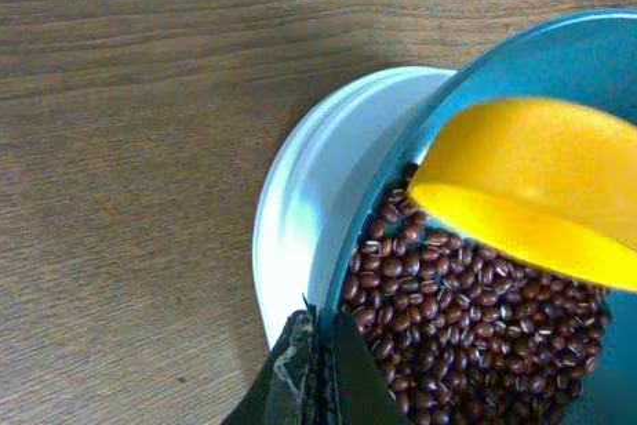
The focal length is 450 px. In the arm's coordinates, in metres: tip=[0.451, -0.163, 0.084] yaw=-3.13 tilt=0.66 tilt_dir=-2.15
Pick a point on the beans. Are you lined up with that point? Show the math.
Beans: pixel (468, 315)
Spot straight below the gripper: (236, 277)
Offset right in the picture ≈ 0.078 m
Offset up in the picture ≈ -0.011 m
Picture right, in the arm's axes = (cos(yaw), sin(yaw)) = (cos(-3.13), sin(-3.13)) = (-1.000, -0.012)
Picture up, in the arm's axes = (-sin(yaw), cos(yaw)) = (0.012, -1.000)
Move = offset right * picture right + offset up * picture up = 0.078 * (-1.000, -0.012) + (-0.011) * (0.012, -1.000) = (-0.078, 0.010) m
New position = tip + move = (0.451, -0.163) + (-0.078, 0.010) = (0.373, -0.153) m
Length of the move = sqrt((-0.078)^2 + 0.010^2) = 0.079 m
Lined up (within 0.02 m)? 0.079 >= 0.02, so no
